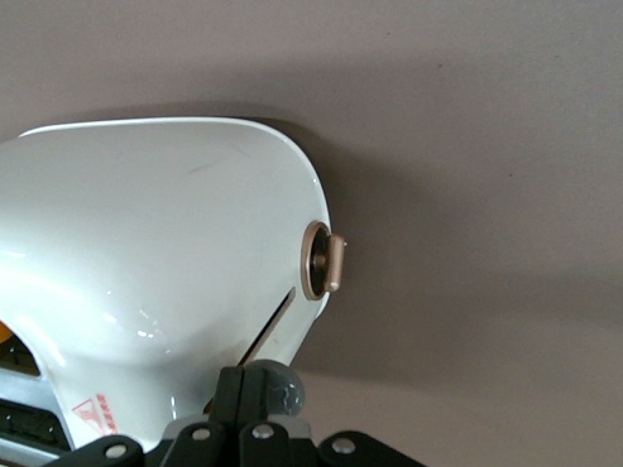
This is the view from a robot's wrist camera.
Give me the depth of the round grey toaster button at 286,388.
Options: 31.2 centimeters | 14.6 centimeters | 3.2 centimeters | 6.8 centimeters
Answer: 14.6 centimeters
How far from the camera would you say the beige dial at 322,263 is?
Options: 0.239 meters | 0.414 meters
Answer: 0.239 meters
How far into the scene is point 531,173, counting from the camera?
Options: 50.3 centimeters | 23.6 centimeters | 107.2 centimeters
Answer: 23.6 centimeters
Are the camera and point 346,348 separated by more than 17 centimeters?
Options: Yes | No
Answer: Yes
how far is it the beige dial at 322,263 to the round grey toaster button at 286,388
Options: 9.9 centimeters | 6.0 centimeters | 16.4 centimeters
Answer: 9.9 centimeters
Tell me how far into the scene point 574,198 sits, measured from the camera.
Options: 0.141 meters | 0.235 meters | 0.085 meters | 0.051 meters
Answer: 0.235 meters
